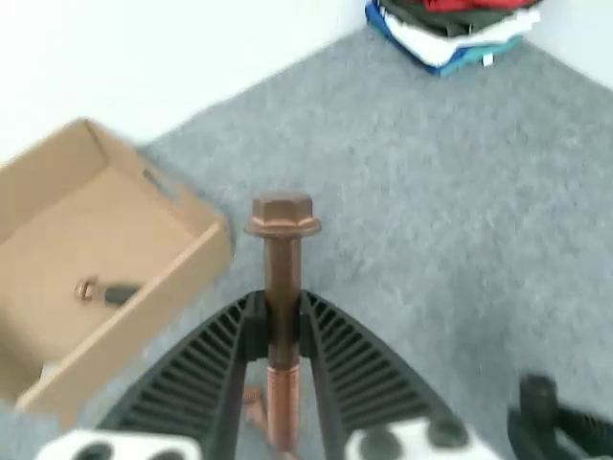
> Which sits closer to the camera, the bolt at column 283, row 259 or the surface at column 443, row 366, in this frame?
Closer: the bolt at column 283, row 259
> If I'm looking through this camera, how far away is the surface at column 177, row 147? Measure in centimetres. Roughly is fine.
Approximately 48 cm.
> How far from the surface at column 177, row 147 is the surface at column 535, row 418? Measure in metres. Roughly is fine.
That's roughly 0.41 m.
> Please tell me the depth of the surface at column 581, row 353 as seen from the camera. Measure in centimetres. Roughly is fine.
37 cm.
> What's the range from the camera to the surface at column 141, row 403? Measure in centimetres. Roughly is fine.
Approximately 8 cm.
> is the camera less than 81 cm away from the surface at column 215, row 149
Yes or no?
Yes
